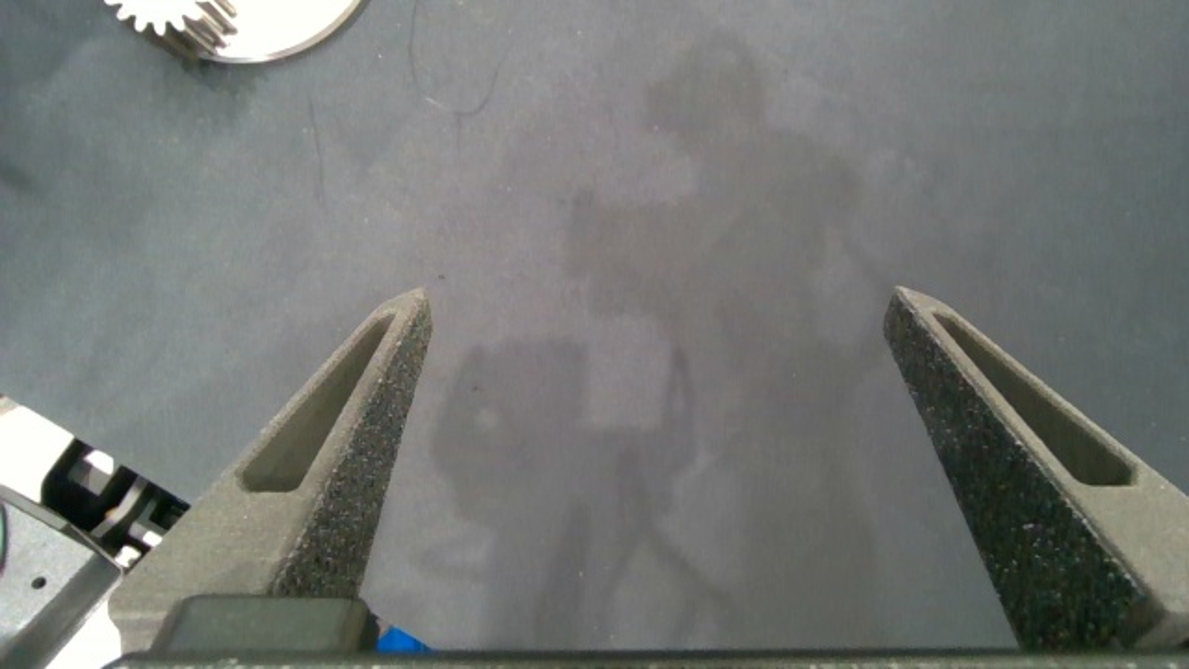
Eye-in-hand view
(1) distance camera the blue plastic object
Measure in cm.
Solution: approx. 29.9 cm
